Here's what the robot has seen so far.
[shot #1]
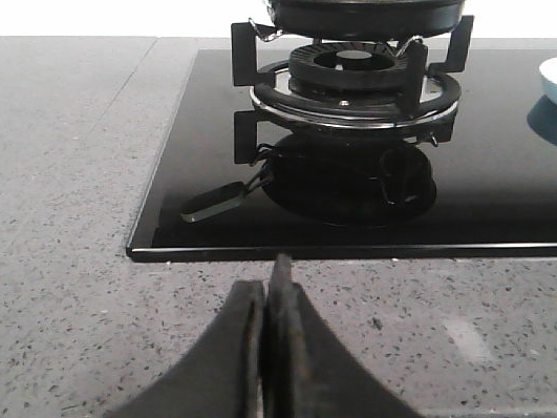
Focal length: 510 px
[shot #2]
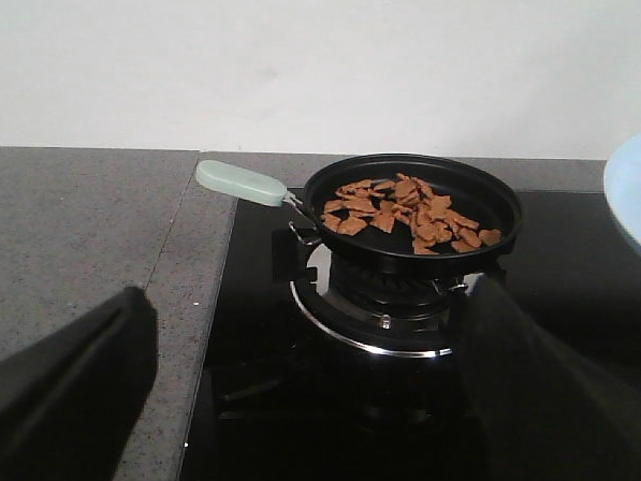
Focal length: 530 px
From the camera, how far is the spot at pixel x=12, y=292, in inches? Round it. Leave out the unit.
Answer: 17
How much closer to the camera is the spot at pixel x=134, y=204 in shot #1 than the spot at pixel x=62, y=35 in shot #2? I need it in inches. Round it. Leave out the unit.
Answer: 12
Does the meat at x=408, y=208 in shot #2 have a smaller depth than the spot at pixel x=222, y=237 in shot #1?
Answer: No.
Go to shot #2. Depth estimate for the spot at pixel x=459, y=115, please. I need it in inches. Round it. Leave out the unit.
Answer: 26
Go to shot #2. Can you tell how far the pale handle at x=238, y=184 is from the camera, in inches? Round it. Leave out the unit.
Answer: 14
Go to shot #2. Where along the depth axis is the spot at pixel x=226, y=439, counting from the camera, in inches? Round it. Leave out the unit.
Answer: 13
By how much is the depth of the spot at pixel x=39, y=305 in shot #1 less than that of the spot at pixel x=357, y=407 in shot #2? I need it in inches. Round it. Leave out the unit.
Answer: 5
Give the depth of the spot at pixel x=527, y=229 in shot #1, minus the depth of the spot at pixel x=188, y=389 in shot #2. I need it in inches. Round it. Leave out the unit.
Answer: -4
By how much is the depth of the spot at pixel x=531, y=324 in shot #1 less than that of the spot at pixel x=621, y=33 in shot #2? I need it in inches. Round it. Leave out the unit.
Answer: 16
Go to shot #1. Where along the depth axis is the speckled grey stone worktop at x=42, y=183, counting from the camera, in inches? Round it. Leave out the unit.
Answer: 12
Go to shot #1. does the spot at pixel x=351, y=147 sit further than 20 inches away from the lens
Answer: No.
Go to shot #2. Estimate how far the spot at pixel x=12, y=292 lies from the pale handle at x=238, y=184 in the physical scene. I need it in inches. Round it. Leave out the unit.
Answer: 9
